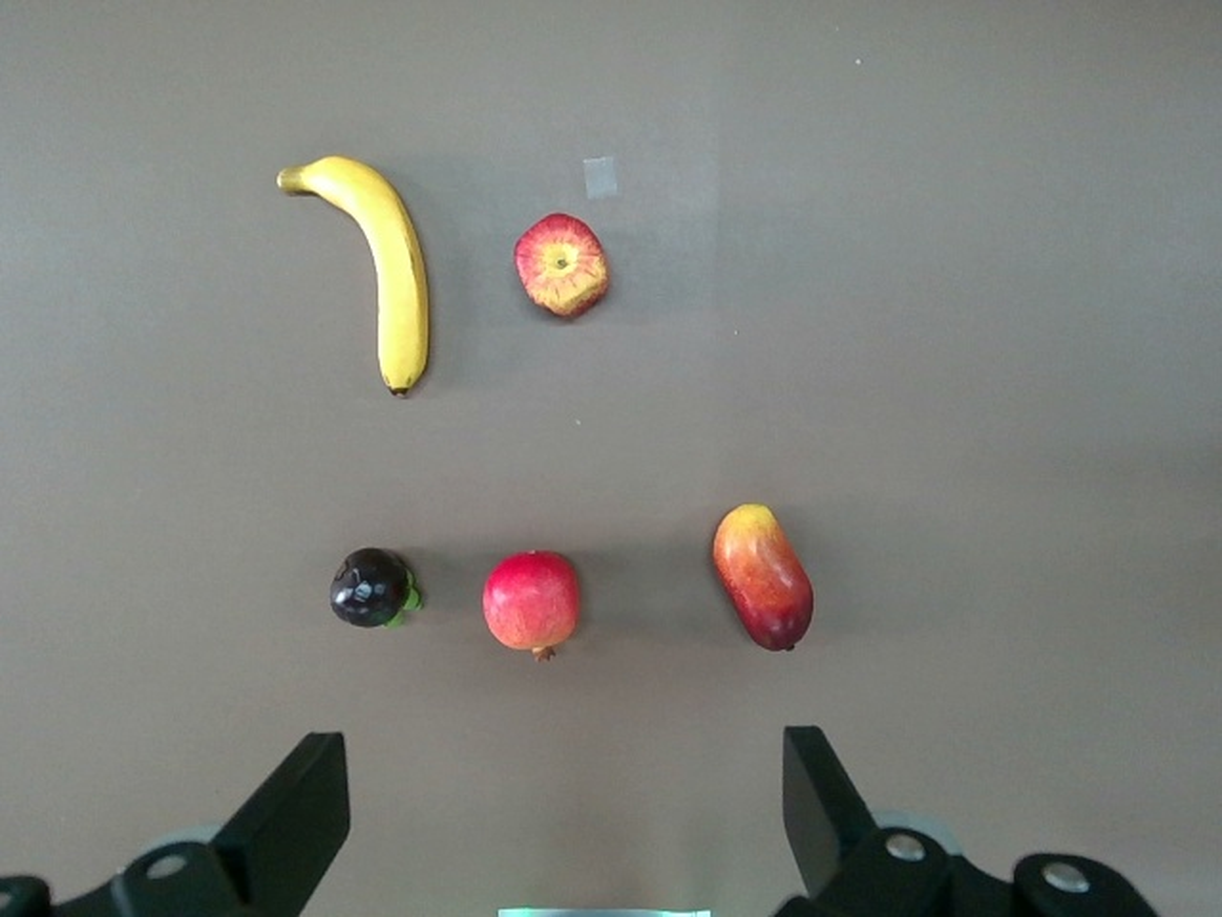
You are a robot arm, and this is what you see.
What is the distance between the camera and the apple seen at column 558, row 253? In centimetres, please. 53.3 cm
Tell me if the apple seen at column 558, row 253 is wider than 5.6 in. no
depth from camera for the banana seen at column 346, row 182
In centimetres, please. 55.2 cm
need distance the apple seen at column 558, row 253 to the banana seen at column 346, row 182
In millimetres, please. 173 mm
